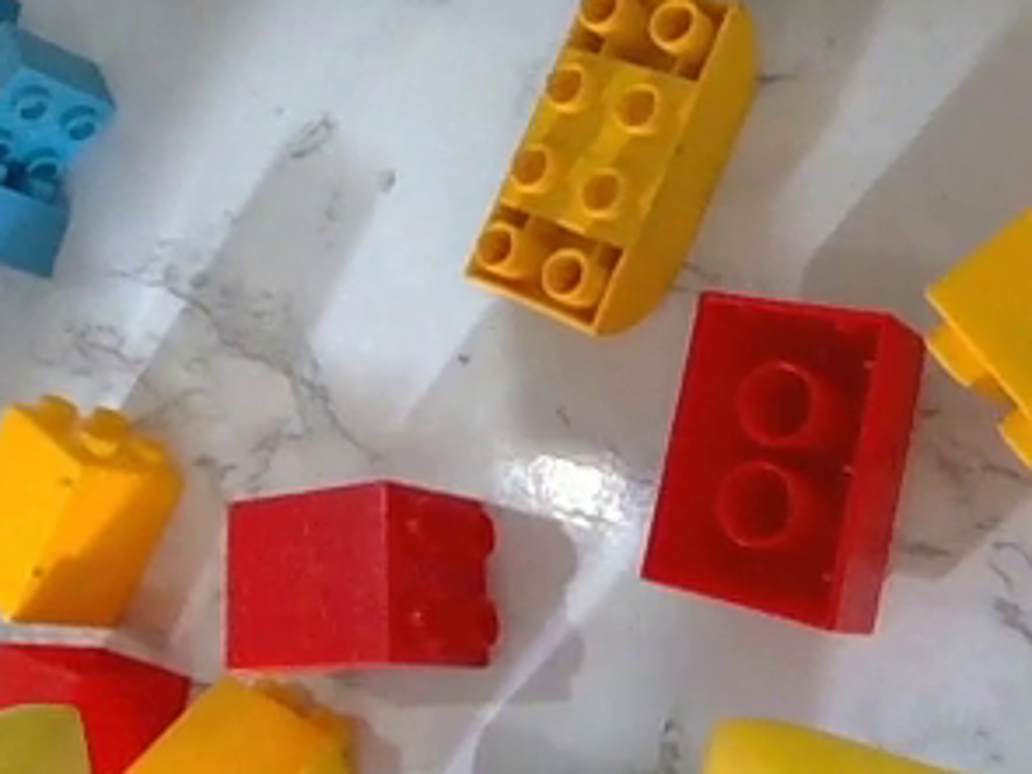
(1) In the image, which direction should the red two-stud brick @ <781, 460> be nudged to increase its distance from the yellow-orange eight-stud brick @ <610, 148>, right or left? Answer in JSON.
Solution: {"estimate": "right"}
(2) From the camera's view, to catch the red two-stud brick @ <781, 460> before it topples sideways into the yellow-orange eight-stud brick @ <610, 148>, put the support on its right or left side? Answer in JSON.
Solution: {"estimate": "left"}
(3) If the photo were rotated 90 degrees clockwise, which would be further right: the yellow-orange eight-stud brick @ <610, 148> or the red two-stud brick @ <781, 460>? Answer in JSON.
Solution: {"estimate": "the yellow-orange eight-stud brick"}
